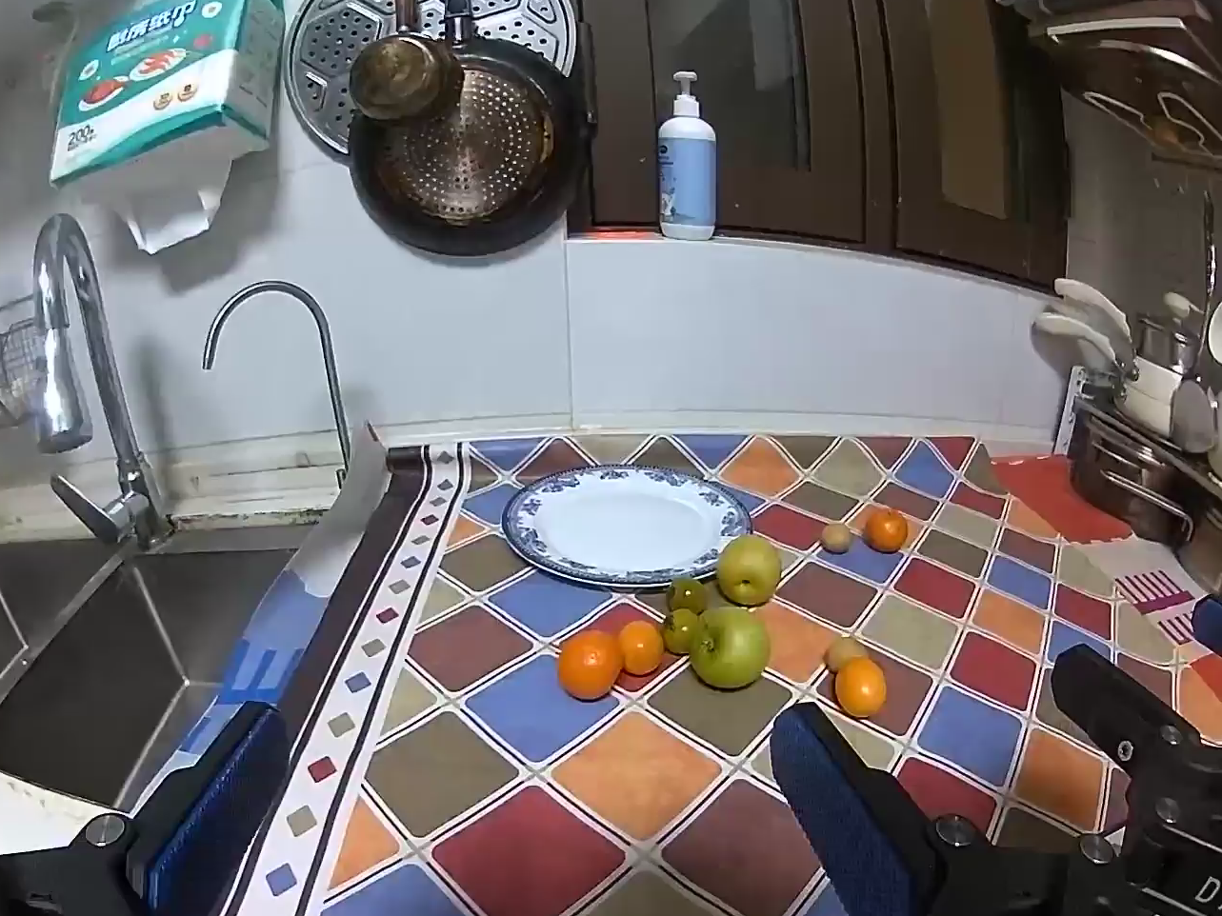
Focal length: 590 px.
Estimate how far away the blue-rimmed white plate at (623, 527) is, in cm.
51.4
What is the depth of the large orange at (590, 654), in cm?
34.2
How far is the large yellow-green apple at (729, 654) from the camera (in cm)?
34.5
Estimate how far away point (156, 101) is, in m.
0.330
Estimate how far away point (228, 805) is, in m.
0.077
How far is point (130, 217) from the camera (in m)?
0.436
